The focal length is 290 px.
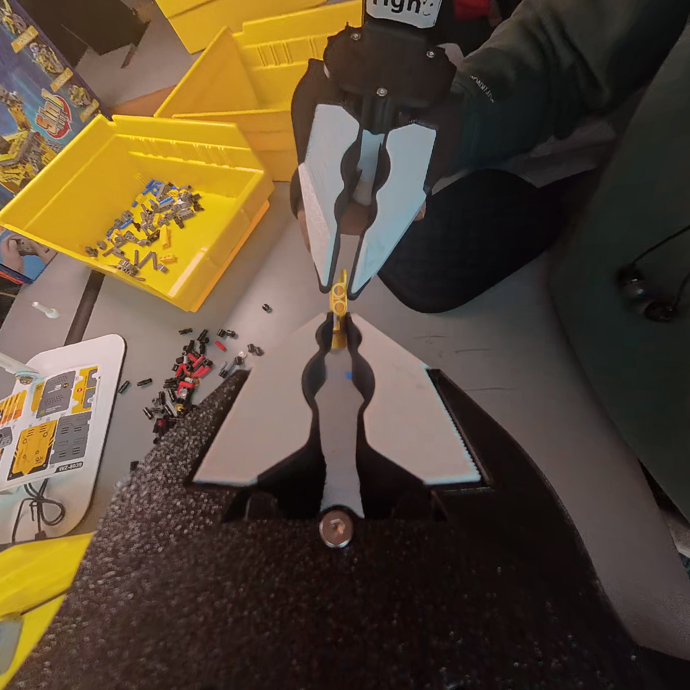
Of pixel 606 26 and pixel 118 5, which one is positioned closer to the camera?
pixel 606 26

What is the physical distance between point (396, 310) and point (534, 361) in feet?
0.433

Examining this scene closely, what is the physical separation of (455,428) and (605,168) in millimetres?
281

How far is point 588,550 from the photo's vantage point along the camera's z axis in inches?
7.71

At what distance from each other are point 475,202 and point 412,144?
0.194m

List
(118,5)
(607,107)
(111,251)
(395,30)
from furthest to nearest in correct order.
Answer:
(118,5) > (111,251) > (607,107) > (395,30)

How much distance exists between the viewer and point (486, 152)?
29.3 cm

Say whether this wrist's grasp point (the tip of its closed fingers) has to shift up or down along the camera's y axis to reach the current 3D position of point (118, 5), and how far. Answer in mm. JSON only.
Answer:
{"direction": "up", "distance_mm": 778}

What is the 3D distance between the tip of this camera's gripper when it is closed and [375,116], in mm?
117

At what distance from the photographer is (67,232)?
1.420ft

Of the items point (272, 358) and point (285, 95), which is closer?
point (272, 358)

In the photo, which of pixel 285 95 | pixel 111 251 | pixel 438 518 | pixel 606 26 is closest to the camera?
pixel 438 518

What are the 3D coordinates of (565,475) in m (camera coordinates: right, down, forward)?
(0.164, 0.097, 0.215)

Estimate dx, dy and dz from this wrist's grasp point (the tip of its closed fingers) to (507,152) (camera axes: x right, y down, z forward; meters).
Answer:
(0.171, -0.187, 0.151)

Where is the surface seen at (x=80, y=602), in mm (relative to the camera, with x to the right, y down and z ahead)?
(-42, 41, 46)

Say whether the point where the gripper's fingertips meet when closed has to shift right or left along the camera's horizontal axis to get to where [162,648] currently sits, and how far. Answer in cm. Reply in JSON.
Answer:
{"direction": "left", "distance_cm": 2.5}

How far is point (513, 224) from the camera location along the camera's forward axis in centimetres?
28.7

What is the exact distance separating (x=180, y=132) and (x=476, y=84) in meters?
0.354

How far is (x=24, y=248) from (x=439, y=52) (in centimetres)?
63.2

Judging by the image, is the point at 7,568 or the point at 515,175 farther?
the point at 515,175

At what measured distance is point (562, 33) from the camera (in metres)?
0.244

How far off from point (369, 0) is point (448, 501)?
237mm

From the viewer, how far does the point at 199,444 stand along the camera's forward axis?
2.81 inches

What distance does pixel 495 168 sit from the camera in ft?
1.098

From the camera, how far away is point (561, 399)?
0.771 ft

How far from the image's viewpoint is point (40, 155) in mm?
444

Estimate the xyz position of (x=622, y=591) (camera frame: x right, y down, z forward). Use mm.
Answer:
(177, 157, 184)
